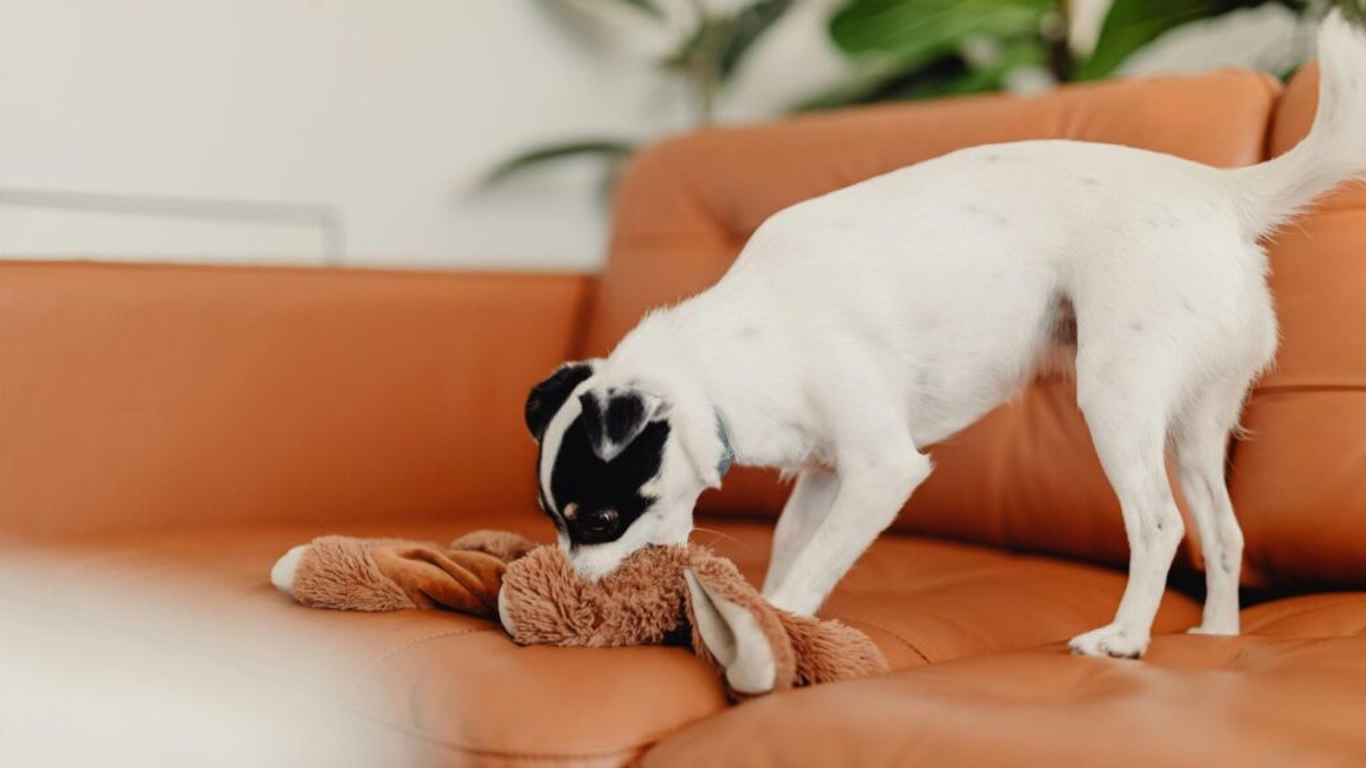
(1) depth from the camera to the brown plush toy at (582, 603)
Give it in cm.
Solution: 126.8
